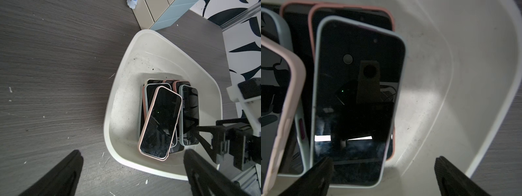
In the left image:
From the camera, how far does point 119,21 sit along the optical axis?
0.305 m

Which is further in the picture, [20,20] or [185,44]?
[185,44]

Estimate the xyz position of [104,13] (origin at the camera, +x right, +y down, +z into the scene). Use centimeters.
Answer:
(-7.0, -21.2, 28.6)

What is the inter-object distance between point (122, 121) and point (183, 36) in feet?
1.328

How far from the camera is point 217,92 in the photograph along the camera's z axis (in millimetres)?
339

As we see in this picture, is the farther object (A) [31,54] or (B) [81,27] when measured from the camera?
(B) [81,27]

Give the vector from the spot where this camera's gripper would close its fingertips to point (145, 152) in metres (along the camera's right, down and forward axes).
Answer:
(0.031, 0.059, 0.135)

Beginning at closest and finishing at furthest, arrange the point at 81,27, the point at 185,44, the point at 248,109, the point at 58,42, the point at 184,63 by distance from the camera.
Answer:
the point at 248,109 < the point at 58,42 < the point at 81,27 < the point at 184,63 < the point at 185,44

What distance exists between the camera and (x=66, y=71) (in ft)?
0.750

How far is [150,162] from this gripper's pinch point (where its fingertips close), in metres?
0.166

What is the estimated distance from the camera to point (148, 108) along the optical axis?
248 mm

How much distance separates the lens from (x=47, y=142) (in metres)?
0.202

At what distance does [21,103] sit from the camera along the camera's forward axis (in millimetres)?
192

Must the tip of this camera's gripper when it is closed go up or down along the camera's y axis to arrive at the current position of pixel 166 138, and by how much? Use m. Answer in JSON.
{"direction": "down", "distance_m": 0.037}

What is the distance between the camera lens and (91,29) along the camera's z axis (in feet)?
0.867

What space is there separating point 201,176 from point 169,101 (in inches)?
7.70

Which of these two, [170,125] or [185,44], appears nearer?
[170,125]

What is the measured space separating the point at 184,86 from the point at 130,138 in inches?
7.34

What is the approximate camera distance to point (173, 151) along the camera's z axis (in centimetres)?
28.7

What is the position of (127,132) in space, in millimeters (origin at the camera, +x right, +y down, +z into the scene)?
(-7, 79, 273)

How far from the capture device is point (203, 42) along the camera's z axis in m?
0.508

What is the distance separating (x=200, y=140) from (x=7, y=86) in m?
0.381

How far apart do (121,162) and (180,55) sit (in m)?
0.287

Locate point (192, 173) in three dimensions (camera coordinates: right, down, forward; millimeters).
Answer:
(46, 53, 83)

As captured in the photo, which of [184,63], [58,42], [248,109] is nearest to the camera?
[248,109]

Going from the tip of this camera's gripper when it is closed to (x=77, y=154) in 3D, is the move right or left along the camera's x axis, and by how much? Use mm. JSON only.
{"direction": "left", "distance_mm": 45}

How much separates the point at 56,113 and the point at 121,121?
0.138m
